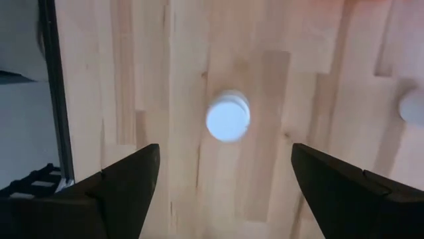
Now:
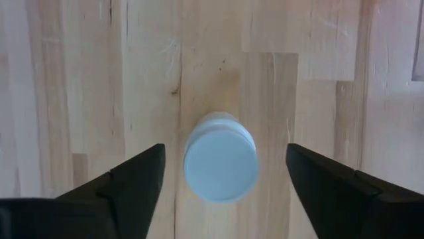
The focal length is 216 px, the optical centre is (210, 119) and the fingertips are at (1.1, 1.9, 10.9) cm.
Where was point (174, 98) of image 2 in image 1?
[203, 78]
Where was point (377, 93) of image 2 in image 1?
[347, 83]
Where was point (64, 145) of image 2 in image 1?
[131, 105]
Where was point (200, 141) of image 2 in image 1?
[217, 108]
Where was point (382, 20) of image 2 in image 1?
[356, 30]
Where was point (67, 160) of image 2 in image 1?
[132, 116]
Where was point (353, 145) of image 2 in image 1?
[325, 117]
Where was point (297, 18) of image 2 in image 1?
[292, 27]
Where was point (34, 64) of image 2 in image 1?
[114, 51]
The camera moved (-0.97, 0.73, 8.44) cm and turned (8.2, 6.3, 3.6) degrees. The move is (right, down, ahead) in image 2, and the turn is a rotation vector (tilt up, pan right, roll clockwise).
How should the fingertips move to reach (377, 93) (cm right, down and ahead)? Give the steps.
Same point in image 1: (347, 83)
Lens distortion: small
Corrected for the turn = (347, 83) rotated by (-8.2, -6.3, -3.6) degrees = (313, 108)
Shift in x = 313 - 377 = -64 px
Pixels from centre = 313 - 210 = 103 px
Depth = (focal length * move right - pixels from centre * move ahead) / shift = (216 * (-0.97) - 103 * 8.44) / (-64) = (-209.52 - 869.32) / (-64) = -1078.84 / (-64) = 16.9 cm
Right of the camera: about 13.3 cm
Down from the camera: about -2.0 cm
From the fingertips = (right, down, depth) - fingertips = (13.3, -2.0, 16.9) - (1.1, 1.9, 10.9) = (12.2, -3.9, 6.0) cm
Is that point where the fingertips would close? no
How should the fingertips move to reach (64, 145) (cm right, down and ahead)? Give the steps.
Same point in image 1: (131, 105)
Lens distortion: small
Corrected for the turn = (131, 105) rotated by (-8.2, -6.3, -3.6) degrees = (103, 142)
Shift in x = 103 - 64 = 39 px
Pixels from centre = 103 - 210 = -107 px
Depth = (focal length * move right - pixels from centre * move ahead) / shift = (216 * (-0.97) - (-107) * 8.44) / 39 = (-209.52 - (-903.08)) / 39 = 693.56 / 39 = 17.8 cm
Right of the camera: about -12.2 cm
Down from the camera: about 2.2 cm
From the fingertips = (right, down, depth) - fingertips = (-12.2, 2.2, 17.8) - (1.1, 1.9, 10.9) = (-13.3, 0.3, 6.9) cm
Is that point where the fingertips would close? no
